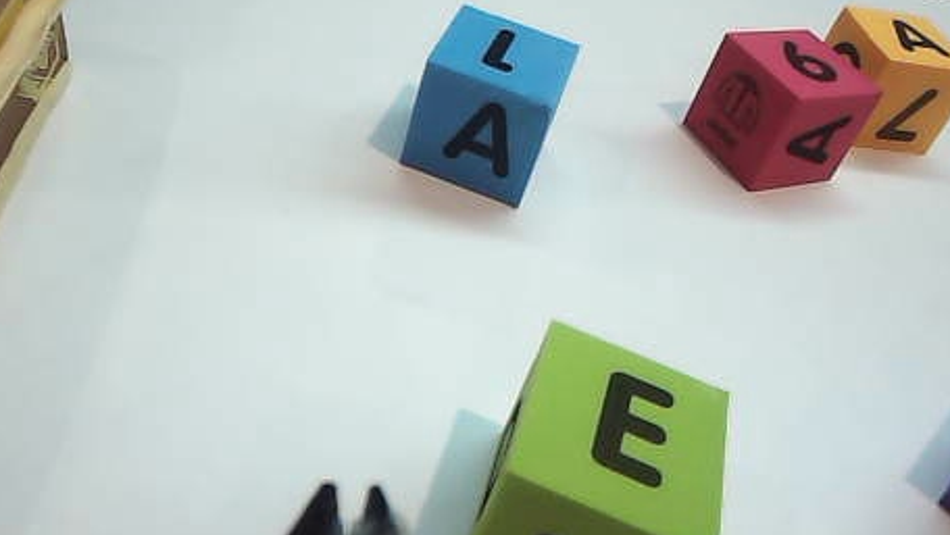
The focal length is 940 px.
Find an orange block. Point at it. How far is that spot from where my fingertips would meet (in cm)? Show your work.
Where the fingertips would meet: at (348, 523), depth ≈ 9.5 cm
Orange block: at (903, 78), depth ≈ 44.4 cm
Forward = object depth - fingertip depth = 44.4 - 9.5 = 34.9 cm
Right of the fingertips ≈ 22.5 cm
Down from the fingertips ≈ -6.9 cm
Total distance = sqrt(forward^2 + right^2 + down^2) = sqrt(34.9^2 + 22.5^2 + (-6.9)^2) = 42.1 cm
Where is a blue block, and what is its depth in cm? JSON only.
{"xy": [488, 105], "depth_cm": 34.6}
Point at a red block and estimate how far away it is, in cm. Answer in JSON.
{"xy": [782, 111], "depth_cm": 39.4}
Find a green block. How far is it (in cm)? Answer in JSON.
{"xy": [601, 475], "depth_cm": 21.4}
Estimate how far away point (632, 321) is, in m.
0.33
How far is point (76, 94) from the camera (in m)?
0.36
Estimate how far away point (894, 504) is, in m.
0.30
